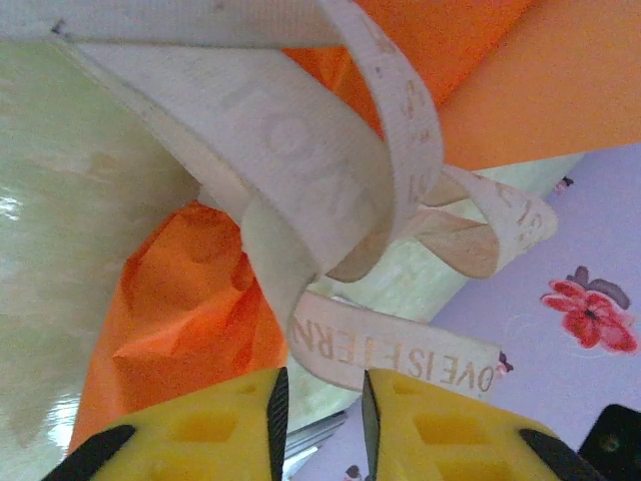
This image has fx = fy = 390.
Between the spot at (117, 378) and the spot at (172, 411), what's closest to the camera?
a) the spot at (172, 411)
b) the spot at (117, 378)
a) the spot at (172, 411)
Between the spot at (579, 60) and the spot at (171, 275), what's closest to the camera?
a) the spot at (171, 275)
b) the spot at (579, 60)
b) the spot at (579, 60)
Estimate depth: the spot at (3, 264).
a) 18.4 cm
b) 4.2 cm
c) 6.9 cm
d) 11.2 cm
d) 11.2 cm
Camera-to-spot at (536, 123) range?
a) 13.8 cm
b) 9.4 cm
b) 9.4 cm
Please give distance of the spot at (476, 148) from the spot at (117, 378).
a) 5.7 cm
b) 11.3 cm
b) 11.3 cm
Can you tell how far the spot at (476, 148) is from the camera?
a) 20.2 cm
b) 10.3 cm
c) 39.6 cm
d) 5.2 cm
b) 10.3 cm
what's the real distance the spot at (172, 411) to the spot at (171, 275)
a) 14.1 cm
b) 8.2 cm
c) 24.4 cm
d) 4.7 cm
d) 4.7 cm
